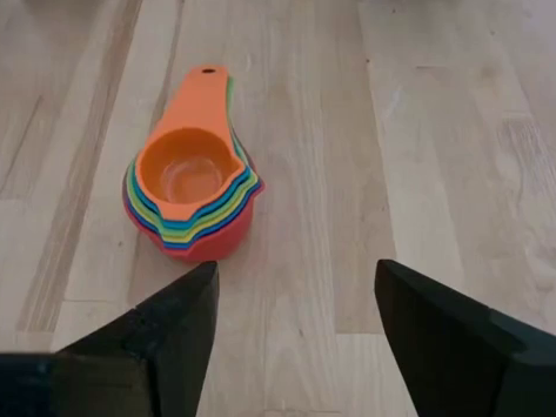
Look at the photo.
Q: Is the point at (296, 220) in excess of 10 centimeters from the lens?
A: yes
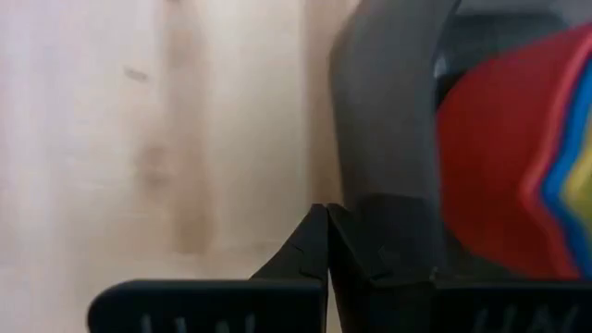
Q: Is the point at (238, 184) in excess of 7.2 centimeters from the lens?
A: yes
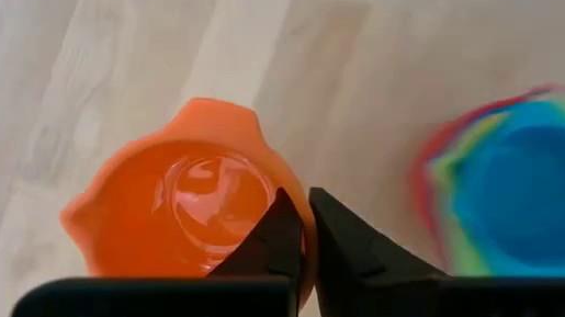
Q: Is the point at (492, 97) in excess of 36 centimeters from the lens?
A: no
